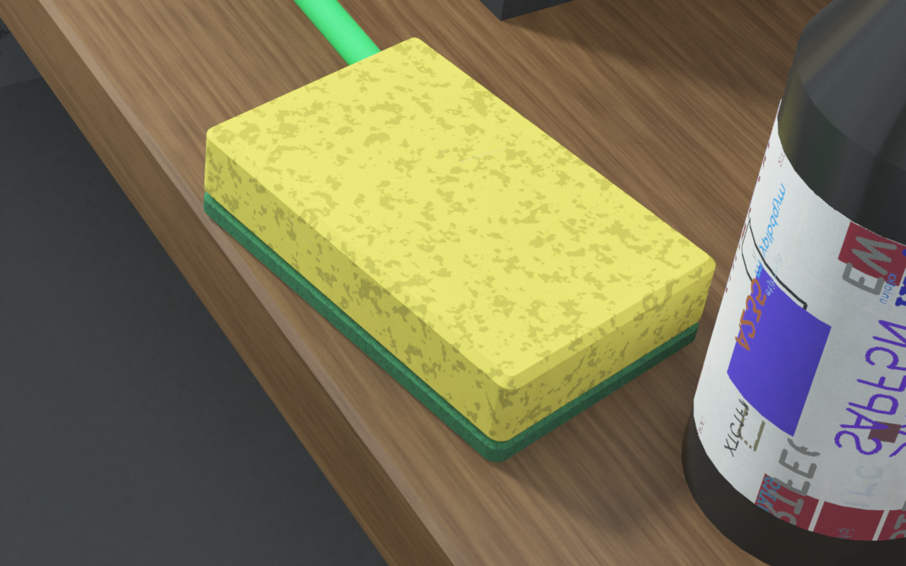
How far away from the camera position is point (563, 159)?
1.593ft

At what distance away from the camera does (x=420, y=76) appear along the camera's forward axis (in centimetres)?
50.3

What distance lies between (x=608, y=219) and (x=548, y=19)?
12.1cm

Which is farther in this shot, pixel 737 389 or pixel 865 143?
pixel 737 389

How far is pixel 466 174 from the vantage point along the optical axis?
477 millimetres

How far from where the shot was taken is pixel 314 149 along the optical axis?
47.7 centimetres

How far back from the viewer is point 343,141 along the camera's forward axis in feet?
1.58

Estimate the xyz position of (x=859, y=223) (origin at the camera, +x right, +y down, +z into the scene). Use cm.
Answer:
(7.6, -1.1, 37.0)

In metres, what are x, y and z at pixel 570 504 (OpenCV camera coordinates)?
(0.026, 0.049, 0.440)

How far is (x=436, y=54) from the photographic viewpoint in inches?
20.10

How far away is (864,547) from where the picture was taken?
424 mm

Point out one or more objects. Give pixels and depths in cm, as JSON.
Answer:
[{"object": "sponge", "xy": [456, 244], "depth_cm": 45.8}]

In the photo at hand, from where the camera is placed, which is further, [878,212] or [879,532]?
[879,532]

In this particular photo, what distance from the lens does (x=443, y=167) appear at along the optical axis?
0.48m

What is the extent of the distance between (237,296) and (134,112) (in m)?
0.07

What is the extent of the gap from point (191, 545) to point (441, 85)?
0.99m

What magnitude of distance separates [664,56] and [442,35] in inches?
2.51

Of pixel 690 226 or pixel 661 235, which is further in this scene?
pixel 690 226
